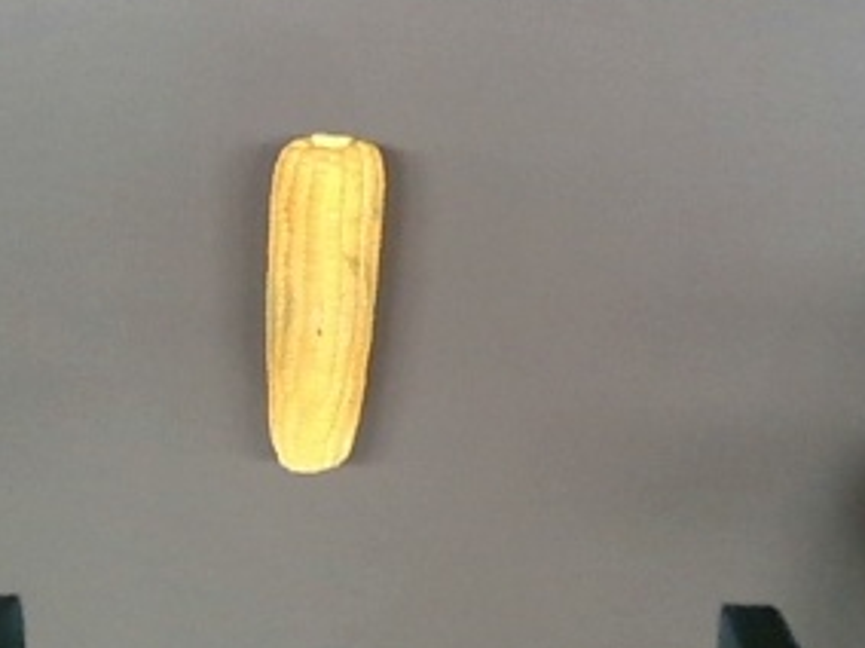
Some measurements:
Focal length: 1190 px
### need width of the corn at [325, 197]
A: 0.03 m
B: 0.02 m
C: 0.05 m
C

### Looking at this picture, how long is the corn at [325, 197]?
A: 0.10 m
B: 0.15 m
B

